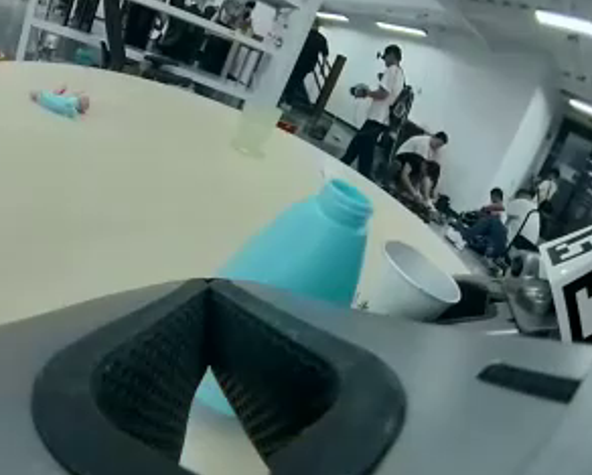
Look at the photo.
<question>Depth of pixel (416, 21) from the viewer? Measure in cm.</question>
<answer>Its depth is about 445.3 cm.</answer>
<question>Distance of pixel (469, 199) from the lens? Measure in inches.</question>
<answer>Somewhere near 188.8 in.</answer>
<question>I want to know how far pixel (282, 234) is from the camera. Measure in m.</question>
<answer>Roughly 0.152 m from the viewpoint.</answer>
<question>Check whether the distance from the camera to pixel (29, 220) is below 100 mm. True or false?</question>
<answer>False.</answer>
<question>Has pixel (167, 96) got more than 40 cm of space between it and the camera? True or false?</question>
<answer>True.</answer>
